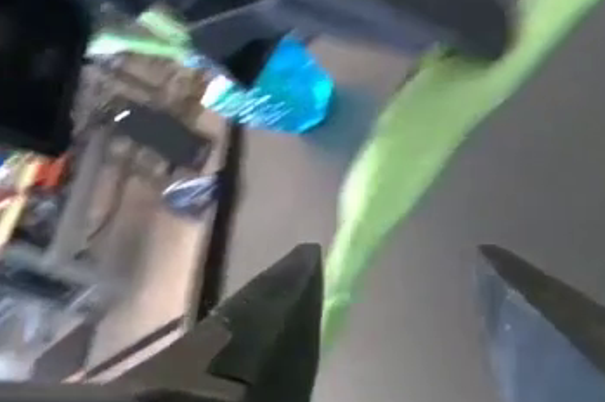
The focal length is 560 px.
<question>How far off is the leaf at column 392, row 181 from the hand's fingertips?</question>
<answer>18 millimetres from the fingertips.</answer>
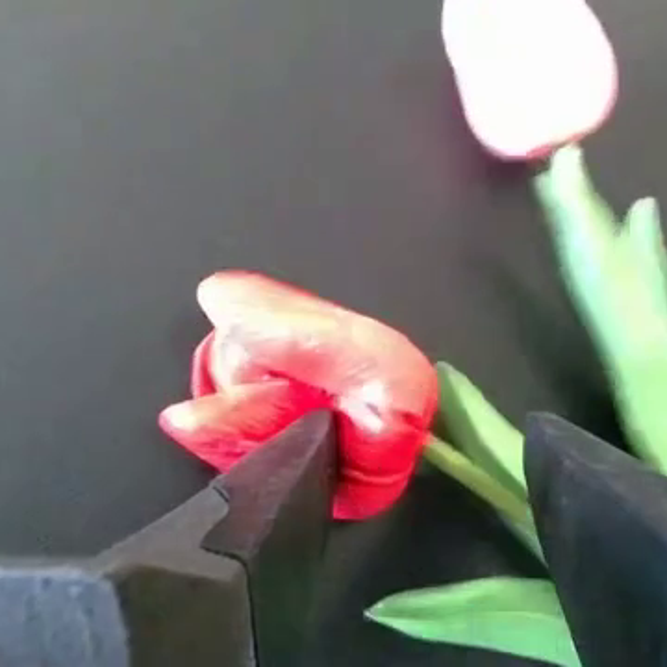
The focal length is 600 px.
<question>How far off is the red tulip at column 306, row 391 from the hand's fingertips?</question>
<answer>26 millimetres from the fingertips.</answer>
